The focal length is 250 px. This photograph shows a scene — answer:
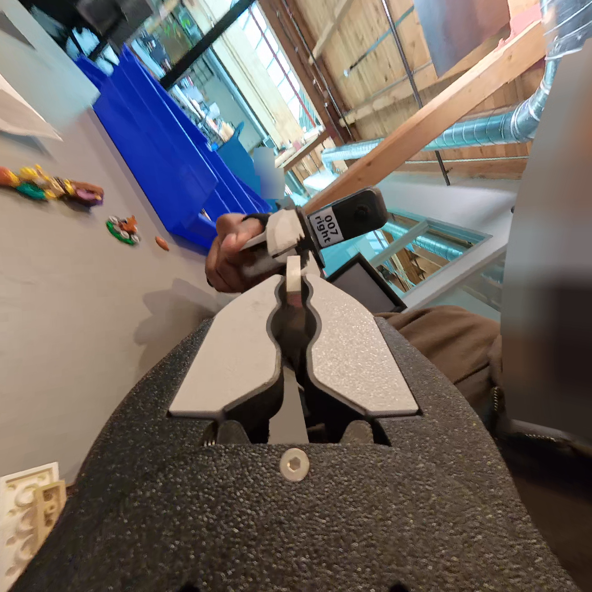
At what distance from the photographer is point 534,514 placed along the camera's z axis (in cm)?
19.8

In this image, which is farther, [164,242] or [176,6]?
[176,6]

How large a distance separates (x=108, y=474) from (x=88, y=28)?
105.45 inches

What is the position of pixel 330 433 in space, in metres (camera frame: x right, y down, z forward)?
(0.046, 0.182, 0.329)

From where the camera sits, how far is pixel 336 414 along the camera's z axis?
0.226ft

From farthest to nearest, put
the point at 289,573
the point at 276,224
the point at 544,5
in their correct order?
the point at 544,5 → the point at 276,224 → the point at 289,573

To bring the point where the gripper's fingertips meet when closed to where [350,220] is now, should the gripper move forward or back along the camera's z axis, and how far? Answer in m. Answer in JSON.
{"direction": "forward", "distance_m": 0.128}

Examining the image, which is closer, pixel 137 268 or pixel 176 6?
pixel 137 268

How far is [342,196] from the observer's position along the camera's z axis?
1.725 m

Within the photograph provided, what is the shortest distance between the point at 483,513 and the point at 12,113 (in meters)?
0.354

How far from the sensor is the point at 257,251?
0.778ft

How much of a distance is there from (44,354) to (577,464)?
1.229ft

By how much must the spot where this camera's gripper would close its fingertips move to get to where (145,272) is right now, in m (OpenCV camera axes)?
(-0.151, -0.014, 0.107)

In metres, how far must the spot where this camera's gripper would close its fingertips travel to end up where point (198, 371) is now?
0.082

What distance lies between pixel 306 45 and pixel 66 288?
6.351 m

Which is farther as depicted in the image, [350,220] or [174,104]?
[174,104]

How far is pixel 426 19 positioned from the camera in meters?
1.553

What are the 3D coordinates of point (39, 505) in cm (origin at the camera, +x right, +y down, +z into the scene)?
(-9.2, 7.5, 8.9)

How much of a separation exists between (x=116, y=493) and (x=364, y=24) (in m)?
5.229

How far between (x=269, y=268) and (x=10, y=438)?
0.191 m

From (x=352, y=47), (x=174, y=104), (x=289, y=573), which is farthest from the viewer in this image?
(x=352, y=47)

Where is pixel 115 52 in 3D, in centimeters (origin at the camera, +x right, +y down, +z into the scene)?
(-97.9, -132.2, 134.7)

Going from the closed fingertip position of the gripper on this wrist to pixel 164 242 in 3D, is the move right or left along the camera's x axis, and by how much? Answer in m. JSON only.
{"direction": "left", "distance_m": 0.163}

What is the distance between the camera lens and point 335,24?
12.130 ft

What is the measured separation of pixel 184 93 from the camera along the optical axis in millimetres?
4830

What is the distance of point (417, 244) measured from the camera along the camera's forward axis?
13.930 ft

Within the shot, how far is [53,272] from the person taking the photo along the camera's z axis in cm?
16.6
